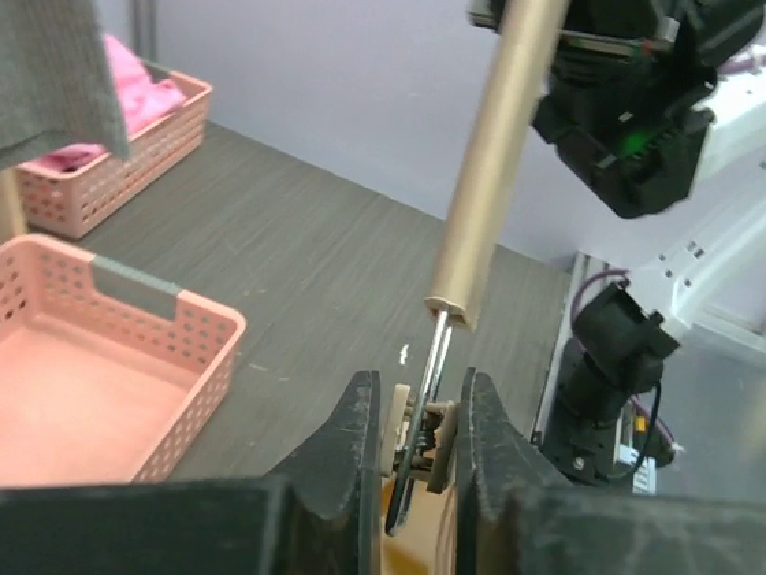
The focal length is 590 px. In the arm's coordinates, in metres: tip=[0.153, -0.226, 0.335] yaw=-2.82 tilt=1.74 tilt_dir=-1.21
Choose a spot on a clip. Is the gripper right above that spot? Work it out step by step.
Clip: pixel (434, 427)
Where the gripper would land: (412, 386)
Gap right in the picture ~ 0.004 m
Gap up in the picture ~ -0.017 m
Picture right, in the arm's axes = (cos(yaw), sin(yaw)) = (cos(-2.82), sin(-2.82)) = (-0.949, -0.316)
Picture up, in the arm's axes = (-sin(yaw), cos(yaw)) = (0.316, -0.949)
Move = gap right * picture right + gap up * picture up = 0.004 * (-0.949, -0.316) + (-0.017) * (0.316, -0.949) = (-0.009, 0.015) m
Goal = tip + move = (0.153, -0.226) + (-0.009, 0.015) = (0.144, -0.211) m
Length of the move = sqrt((-0.009)**2 + 0.015**2) = 0.017 m
Lined up (within 0.02 m)? 0.017 < 0.02, so yes
